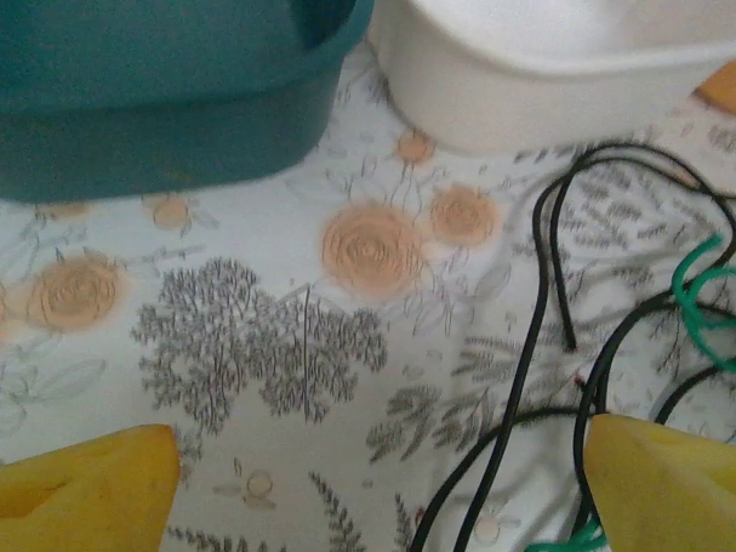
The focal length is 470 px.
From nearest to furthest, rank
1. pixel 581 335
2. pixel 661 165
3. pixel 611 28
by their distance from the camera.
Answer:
pixel 581 335 → pixel 661 165 → pixel 611 28

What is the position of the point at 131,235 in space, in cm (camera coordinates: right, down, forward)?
(-8.6, -1.5, 17.2)

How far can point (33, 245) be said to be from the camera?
0.165m

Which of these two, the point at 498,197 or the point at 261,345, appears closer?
the point at 261,345

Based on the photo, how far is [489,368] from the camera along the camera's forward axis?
0.563 ft

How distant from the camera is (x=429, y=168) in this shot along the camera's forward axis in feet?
0.668

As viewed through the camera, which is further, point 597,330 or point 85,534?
point 597,330

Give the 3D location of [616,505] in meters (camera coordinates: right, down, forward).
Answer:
(0.044, 0.040, 0.082)

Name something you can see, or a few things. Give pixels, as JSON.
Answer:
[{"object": "black cable", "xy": [542, 313]}]

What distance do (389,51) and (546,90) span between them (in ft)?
0.221

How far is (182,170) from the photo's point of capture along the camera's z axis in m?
0.159

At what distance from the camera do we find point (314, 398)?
15.8cm

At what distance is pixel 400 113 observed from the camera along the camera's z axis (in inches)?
8.40

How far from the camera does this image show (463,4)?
0.247 meters

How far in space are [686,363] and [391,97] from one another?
0.167m

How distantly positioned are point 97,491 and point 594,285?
0.599ft

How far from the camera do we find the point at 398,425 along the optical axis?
0.521ft

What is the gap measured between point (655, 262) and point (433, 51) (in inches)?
5.15
